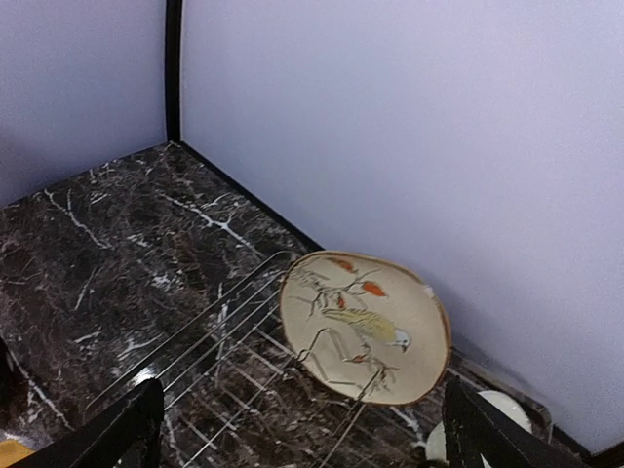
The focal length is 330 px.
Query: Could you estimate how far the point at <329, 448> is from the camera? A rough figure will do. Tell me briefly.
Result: Somewhere near 337 mm.
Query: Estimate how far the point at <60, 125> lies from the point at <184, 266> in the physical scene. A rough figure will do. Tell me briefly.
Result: About 463 mm apart.
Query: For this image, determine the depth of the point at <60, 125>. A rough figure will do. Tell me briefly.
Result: Its depth is about 580 mm.
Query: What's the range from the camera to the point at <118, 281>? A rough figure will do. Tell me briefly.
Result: Somewhere near 459 mm.
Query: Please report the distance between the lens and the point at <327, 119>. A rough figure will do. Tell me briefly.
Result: The camera is 491 mm from the point at <327, 119>.
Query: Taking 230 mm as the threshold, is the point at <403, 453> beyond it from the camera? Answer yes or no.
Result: Yes
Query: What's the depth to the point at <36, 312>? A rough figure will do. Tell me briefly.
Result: It's 381 mm away.
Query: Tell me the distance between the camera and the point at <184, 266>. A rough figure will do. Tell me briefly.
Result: 506 mm.
